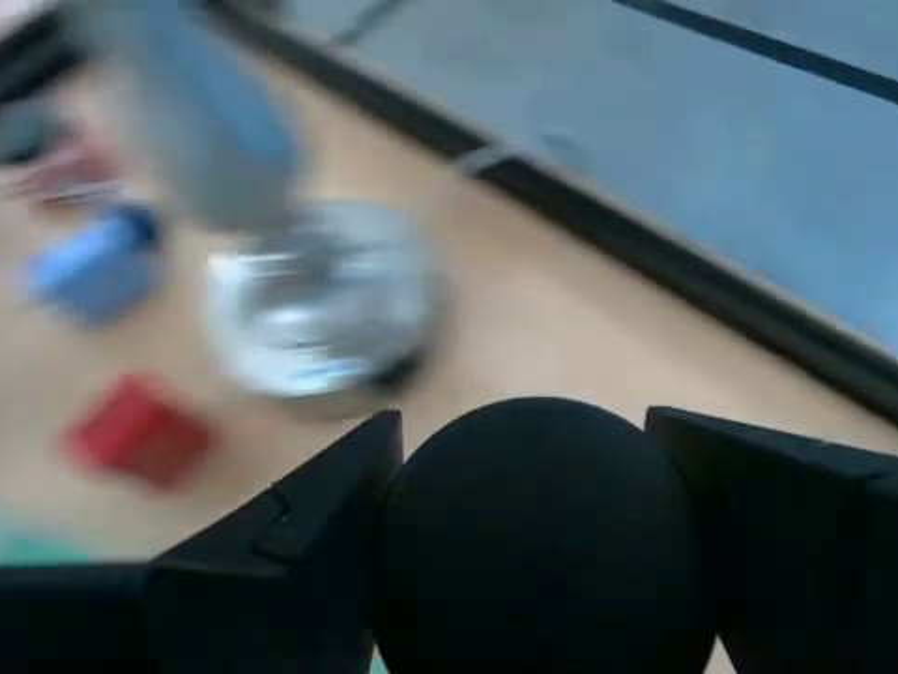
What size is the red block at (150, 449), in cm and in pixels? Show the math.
Actual size ≈ 5.5 cm
Edges: (101, 403), (180, 478)
Size in the image = √((180 − 101)² + (478 − 403)²) = 109 px
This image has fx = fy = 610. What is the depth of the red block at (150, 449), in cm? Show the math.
Distance from the camera = focal length × actual size ÷ size in the image = 610 × 5.5 ÷ 109 = 30.8 cm
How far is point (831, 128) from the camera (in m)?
1.416
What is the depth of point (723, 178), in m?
1.404
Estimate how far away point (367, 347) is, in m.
0.304
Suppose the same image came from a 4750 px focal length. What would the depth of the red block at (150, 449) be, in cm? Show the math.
Distance from the camera = focal length × actual size ÷ size in the image = 4750 × 5.5 ÷ 109 = 239.7 cm
